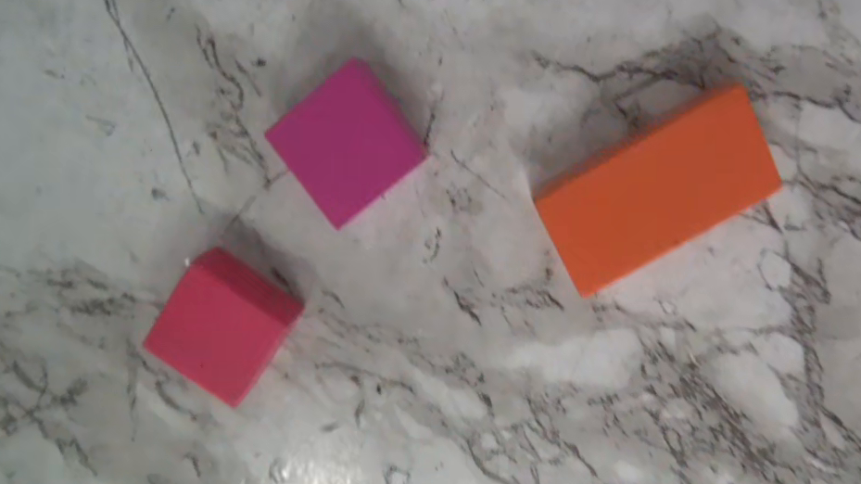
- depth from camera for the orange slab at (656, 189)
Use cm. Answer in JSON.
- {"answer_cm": 16.4}
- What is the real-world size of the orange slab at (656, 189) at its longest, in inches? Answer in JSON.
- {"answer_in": 2.4}
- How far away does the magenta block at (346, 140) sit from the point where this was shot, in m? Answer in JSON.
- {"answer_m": 0.159}
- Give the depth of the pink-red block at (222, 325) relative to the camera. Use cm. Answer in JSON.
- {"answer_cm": 16.9}
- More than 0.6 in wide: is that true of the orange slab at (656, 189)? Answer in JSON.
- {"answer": true}
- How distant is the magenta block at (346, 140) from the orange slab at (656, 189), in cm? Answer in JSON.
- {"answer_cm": 8.1}
